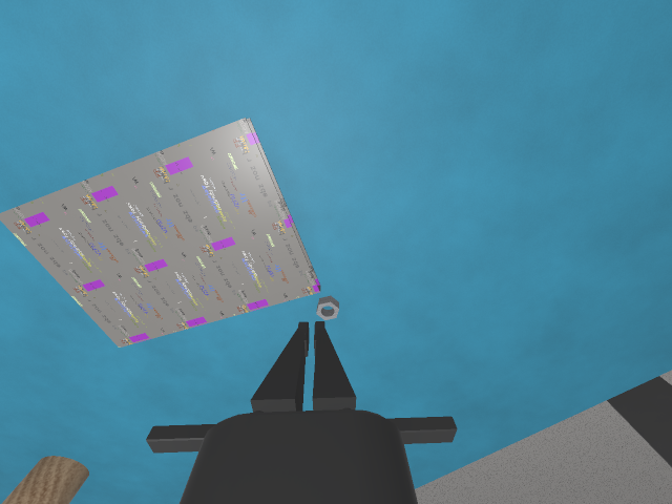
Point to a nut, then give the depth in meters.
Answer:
(328,312), 0.211 meters

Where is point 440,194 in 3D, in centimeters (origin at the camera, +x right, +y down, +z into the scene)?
(6.8, -3.7, 17.3)

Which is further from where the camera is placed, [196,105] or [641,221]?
[641,221]

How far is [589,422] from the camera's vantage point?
177.5 centimetres

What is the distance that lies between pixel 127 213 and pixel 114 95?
68 millimetres

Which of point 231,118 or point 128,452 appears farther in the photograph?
point 128,452

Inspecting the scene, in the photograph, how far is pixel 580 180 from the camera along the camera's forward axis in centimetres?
16.9

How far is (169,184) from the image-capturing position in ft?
0.528

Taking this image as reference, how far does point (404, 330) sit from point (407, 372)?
2.02 inches

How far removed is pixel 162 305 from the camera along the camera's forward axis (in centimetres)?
20.1

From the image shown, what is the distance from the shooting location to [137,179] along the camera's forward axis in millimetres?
160

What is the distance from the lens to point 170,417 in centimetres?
27.5

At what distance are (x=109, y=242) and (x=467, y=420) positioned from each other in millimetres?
357

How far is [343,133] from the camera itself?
0.515 ft

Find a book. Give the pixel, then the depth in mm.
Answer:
(171, 237), 177 mm

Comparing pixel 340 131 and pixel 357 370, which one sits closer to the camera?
pixel 340 131

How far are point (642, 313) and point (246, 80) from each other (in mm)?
338

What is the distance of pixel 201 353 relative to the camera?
235 mm

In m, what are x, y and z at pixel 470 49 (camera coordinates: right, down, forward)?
(0.071, -0.106, 0.139)
